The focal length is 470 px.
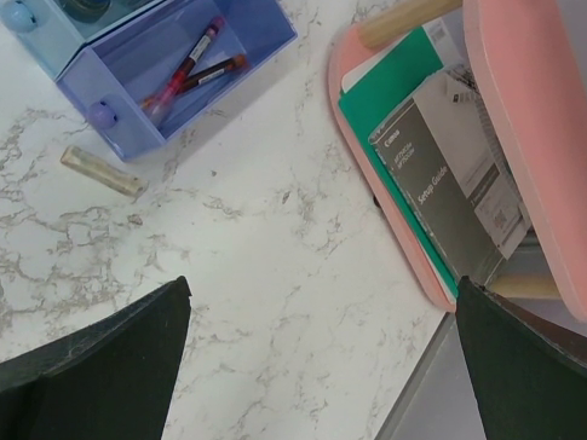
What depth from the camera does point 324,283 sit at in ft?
1.627

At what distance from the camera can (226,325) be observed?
1.390 feet

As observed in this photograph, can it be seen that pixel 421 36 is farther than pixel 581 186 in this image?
Yes

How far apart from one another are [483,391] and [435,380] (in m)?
0.563

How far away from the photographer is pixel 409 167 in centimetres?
52.9

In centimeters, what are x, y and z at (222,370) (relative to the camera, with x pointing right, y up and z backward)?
(-6.2, -13.2, -41.8)

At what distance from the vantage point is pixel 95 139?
0.370 m

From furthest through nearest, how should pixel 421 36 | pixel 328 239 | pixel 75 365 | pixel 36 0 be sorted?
pixel 421 36, pixel 328 239, pixel 36 0, pixel 75 365

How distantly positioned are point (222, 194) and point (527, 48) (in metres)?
0.301

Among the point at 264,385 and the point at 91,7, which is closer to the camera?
the point at 91,7

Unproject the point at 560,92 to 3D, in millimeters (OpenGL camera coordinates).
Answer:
(261, 125, -442)

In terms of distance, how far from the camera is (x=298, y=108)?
0.494 meters

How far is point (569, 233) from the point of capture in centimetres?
42.9

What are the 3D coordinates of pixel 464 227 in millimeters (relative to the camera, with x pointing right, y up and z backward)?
(212, -10, -574)

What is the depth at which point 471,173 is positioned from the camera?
0.591 m

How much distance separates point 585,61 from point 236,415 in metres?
0.558

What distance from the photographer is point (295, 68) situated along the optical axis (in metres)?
0.496

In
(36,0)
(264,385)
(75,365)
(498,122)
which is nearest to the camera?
(75,365)

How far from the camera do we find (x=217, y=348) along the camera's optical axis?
0.416m

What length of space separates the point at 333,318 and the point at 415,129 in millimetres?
235

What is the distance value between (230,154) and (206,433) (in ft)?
0.805

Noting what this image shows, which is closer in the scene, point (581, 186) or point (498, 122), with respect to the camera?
point (498, 122)

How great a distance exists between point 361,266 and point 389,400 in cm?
16.2
